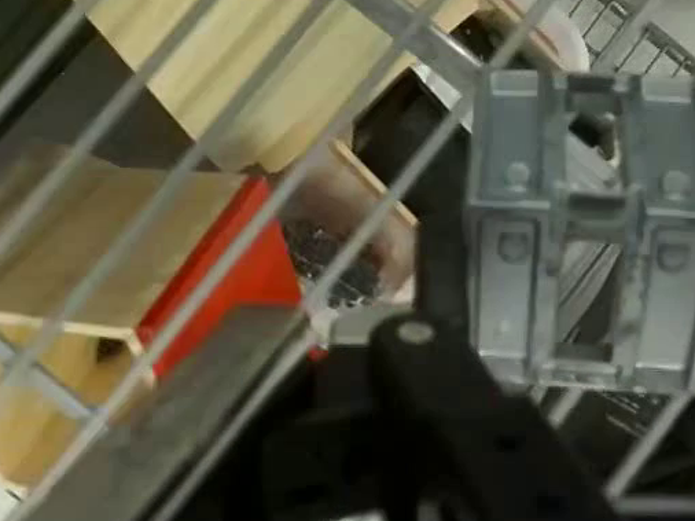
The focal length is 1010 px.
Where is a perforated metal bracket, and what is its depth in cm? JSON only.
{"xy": [657, 209], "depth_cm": 16.6}
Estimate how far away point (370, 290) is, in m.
0.665
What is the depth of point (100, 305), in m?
0.355
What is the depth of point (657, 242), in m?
0.167
